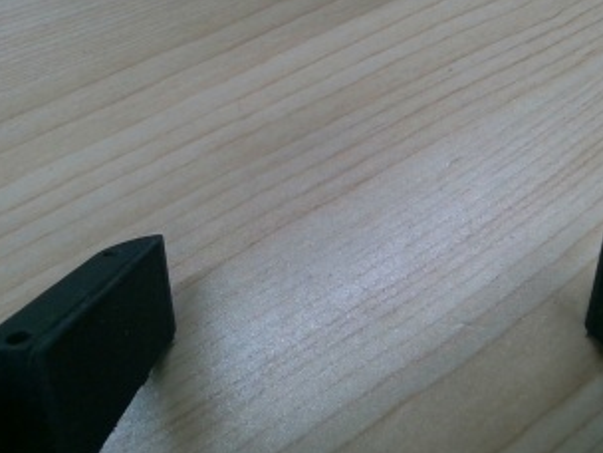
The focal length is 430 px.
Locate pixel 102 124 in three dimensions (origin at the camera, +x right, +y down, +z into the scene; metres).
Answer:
(-0.062, -0.032, 0.139)

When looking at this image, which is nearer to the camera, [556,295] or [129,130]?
[556,295]

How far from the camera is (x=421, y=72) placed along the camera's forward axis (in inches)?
5.51

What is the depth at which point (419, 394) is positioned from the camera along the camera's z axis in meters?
0.098

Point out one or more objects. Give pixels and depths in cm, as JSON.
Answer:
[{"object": "tabletop", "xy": [330, 165], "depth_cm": 12.7}]

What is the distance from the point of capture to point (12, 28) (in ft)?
0.526

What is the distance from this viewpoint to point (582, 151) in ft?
0.404

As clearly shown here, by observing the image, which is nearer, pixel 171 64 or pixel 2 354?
pixel 2 354

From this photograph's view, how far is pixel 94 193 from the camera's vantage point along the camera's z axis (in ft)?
0.419

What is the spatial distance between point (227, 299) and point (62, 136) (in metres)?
0.077

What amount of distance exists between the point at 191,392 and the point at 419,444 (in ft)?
0.175

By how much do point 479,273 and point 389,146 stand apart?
46mm

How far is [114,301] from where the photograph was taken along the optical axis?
0.236ft

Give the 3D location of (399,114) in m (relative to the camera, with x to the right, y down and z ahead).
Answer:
(0.031, -0.035, 0.134)

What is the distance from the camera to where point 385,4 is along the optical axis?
15.0 centimetres

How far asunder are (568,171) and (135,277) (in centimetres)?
11.9

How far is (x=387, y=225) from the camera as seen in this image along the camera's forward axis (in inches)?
4.62

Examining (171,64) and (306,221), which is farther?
(171,64)
